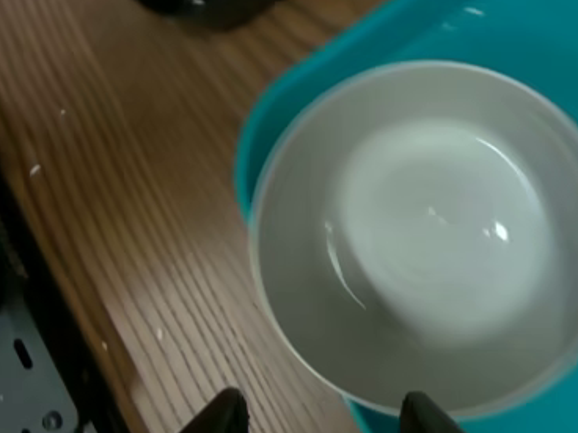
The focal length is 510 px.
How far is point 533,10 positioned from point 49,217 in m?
0.247

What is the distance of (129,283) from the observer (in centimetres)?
25.9

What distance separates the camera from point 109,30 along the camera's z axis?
0.257m

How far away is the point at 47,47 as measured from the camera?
0.270 m

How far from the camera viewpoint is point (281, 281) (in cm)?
19.3

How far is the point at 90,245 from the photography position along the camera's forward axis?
0.265 meters

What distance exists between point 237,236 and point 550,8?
16.1cm

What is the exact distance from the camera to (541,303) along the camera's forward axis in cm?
18.5

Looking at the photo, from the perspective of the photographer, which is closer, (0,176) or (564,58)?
(564,58)

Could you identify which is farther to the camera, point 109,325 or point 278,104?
point 109,325

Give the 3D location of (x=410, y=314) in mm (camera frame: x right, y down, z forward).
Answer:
(52, 42, 212)

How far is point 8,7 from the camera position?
0.277m

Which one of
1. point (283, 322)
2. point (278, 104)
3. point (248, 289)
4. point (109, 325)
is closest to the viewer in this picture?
point (283, 322)

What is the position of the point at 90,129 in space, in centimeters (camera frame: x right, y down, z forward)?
(-9.9, -4.3, 26.3)

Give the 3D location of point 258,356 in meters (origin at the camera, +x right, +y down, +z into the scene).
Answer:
(-0.014, 0.066, 0.239)

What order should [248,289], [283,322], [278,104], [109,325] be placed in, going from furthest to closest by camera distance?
[109,325]
[248,289]
[278,104]
[283,322]

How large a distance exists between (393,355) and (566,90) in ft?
0.408

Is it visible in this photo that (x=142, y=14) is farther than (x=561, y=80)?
Yes

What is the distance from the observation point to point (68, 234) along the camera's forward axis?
0.884 feet

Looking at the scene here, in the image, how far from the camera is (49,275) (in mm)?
272

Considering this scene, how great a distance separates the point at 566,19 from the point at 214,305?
0.193 metres

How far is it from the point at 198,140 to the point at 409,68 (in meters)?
0.113

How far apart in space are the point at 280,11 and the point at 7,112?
0.517ft
